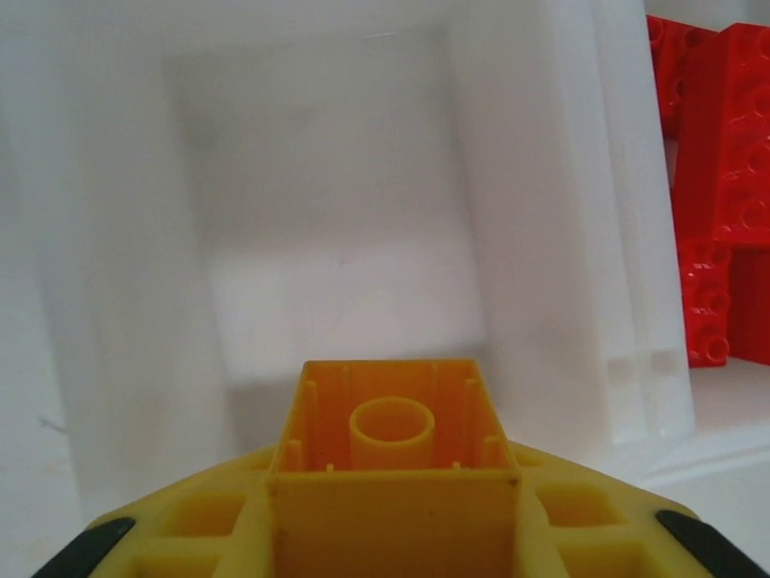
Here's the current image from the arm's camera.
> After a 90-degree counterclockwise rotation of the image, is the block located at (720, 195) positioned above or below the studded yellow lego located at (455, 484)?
above
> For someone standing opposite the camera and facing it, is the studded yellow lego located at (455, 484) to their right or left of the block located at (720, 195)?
right
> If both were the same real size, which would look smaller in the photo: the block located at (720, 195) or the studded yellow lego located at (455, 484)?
the block
